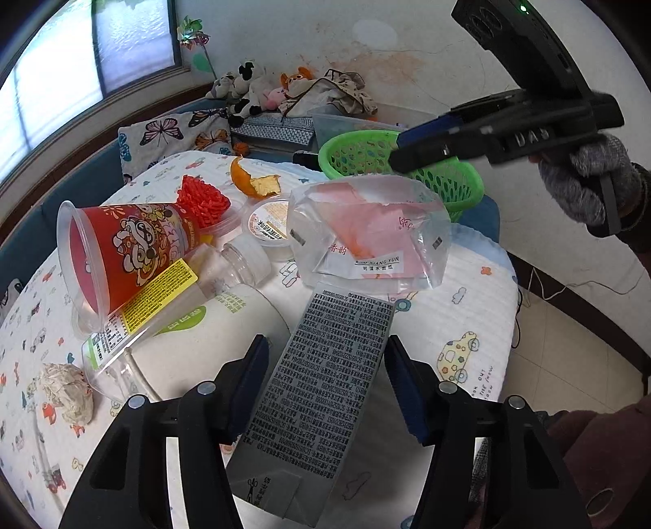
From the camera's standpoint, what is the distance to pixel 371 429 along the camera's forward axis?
13.0 centimetres

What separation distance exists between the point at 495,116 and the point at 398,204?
9.8 centimetres

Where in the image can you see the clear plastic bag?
[366,228]

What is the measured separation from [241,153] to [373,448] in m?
1.297

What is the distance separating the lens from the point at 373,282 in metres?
0.190

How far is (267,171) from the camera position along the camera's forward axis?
340 millimetres

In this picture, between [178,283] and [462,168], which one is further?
[462,168]

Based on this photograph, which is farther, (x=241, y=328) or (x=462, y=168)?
(x=462, y=168)

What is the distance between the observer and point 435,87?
0.677 meters

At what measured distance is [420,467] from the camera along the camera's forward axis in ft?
0.363

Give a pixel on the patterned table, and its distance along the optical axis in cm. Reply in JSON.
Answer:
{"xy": [460, 326], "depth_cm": 17.2}

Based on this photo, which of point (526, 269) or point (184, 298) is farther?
point (526, 269)

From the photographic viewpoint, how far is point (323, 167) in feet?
1.063

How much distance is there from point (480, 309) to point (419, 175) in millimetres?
372

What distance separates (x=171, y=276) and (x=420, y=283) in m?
0.189

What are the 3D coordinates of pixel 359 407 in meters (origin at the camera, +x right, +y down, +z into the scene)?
(0.013, 0.049, 0.085)

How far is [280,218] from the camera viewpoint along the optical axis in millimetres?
222

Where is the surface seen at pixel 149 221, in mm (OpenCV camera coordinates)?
(-123, -39, 141)

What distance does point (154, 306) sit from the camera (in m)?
0.130
